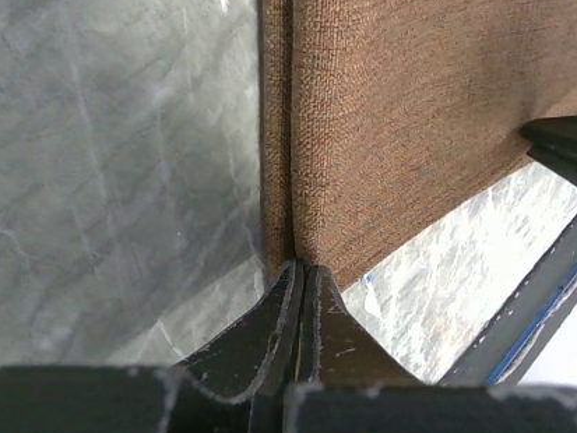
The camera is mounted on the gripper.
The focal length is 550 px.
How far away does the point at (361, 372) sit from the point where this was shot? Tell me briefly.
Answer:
The point at (361, 372) sits 0.077 m from the camera.
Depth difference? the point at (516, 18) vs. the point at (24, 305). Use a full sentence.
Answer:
The range offset of the point at (516, 18) beyond the point at (24, 305) is 0.073 m.
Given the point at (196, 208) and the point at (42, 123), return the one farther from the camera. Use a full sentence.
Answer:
From the camera's viewpoint, the farther of the point at (196, 208) and the point at (42, 123) is the point at (196, 208).
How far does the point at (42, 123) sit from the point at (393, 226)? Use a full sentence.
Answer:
The distance from the point at (393, 226) to the point at (42, 123) is 0.120 m.
